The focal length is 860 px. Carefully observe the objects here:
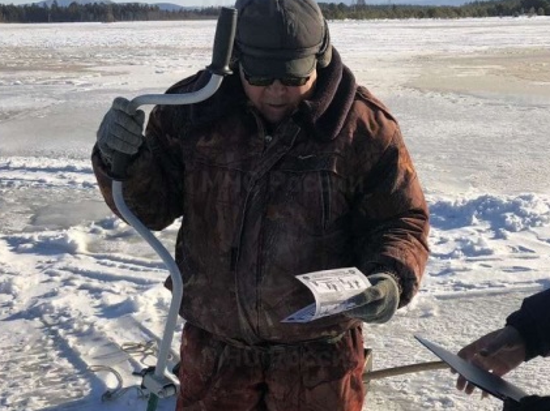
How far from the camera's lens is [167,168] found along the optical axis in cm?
240

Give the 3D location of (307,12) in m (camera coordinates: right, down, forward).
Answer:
(0.08, -0.49, 2.22)

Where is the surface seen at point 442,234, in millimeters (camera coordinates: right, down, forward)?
(1188, 204, 6073)

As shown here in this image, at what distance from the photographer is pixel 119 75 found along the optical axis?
17343mm

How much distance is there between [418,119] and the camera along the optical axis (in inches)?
447

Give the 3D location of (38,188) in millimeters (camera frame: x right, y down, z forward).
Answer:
(-2084, -143, 7755)

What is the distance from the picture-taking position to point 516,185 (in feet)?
24.8

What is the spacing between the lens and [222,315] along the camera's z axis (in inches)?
90.9

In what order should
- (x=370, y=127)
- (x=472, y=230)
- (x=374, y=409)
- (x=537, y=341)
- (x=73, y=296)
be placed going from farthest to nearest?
(x=472, y=230), (x=73, y=296), (x=374, y=409), (x=370, y=127), (x=537, y=341)

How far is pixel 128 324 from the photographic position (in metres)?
4.64

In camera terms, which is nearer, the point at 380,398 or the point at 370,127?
the point at 370,127

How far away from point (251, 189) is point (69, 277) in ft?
11.1

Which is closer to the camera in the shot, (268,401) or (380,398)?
(268,401)

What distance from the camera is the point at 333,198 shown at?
2288 mm

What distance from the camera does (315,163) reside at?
2.26 meters

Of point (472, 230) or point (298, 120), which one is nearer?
point (298, 120)

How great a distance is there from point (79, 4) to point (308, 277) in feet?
202

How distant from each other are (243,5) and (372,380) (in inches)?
84.6

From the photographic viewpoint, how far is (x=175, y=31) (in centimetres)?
3368

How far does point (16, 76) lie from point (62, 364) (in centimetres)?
1457

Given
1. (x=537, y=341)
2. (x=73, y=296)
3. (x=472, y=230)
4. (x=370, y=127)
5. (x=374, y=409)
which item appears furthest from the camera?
(x=472, y=230)

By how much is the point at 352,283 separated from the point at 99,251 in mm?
4219

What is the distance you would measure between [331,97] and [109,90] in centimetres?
1294
